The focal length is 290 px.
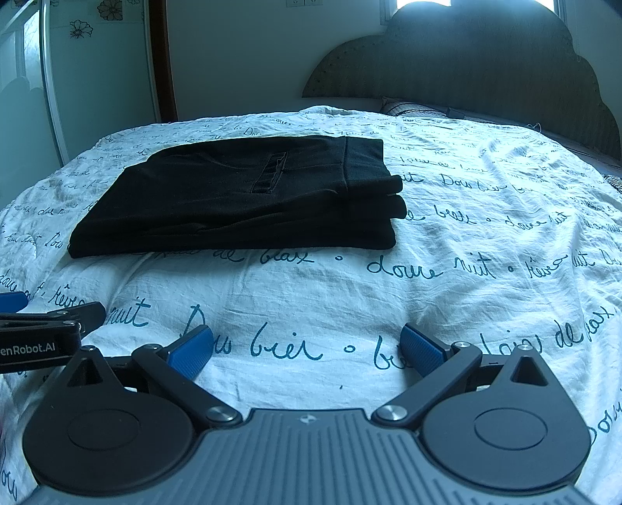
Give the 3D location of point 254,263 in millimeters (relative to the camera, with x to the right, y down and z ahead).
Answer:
(-32, 1, 180)

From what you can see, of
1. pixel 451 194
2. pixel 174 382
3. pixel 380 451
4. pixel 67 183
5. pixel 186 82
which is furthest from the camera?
pixel 186 82

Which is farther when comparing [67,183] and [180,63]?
[180,63]

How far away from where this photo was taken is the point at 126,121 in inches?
40.96

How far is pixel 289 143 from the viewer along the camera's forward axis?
0.935ft

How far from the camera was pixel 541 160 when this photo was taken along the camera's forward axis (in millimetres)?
362

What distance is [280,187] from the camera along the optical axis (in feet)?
0.709

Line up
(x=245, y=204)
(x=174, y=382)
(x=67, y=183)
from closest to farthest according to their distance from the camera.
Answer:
(x=174, y=382)
(x=245, y=204)
(x=67, y=183)

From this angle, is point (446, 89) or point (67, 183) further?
point (446, 89)

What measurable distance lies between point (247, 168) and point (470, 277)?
211mm

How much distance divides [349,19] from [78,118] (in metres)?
1.205

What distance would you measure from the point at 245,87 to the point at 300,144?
4.083 feet

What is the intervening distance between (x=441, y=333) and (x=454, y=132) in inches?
18.82

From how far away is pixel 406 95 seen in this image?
1.115 meters

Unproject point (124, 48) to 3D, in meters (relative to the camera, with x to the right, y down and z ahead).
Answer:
(-0.836, -0.984, 0.869)

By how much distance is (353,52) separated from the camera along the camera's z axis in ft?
3.436

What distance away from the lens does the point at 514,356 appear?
7.4cm

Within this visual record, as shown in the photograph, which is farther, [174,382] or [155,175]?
[155,175]

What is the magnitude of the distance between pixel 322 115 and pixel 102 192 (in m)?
0.448

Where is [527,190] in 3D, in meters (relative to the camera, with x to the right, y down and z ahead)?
(0.243, -0.078, 0.243)

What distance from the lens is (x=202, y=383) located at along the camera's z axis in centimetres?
11.5

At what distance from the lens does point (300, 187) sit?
211mm

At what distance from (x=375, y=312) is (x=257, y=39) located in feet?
4.763
